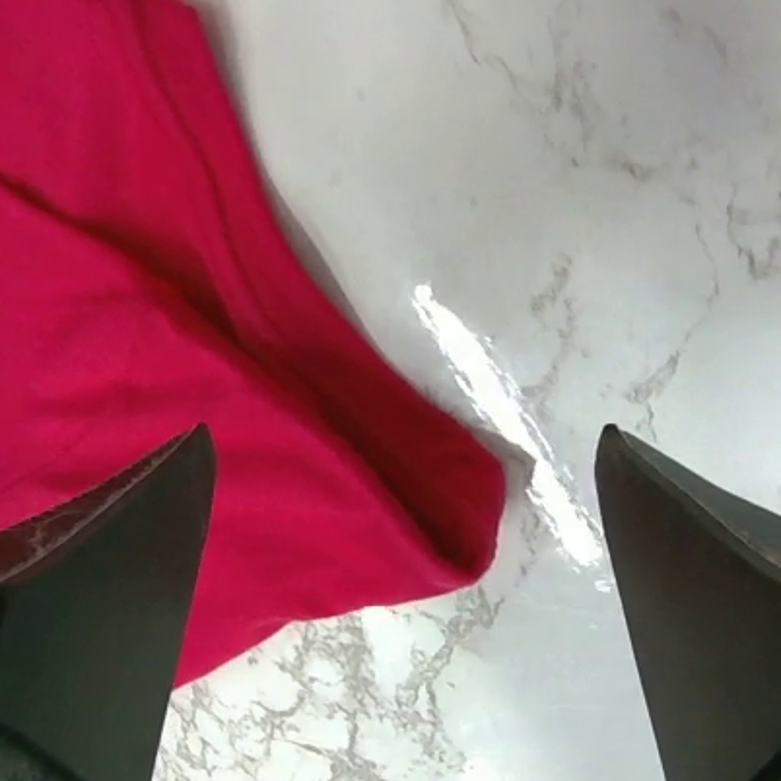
- the cloth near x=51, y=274 left or right of hand: Left
- the cloth forward separation from the jaw tips along the gripper's pointing direction: 3.6 inches
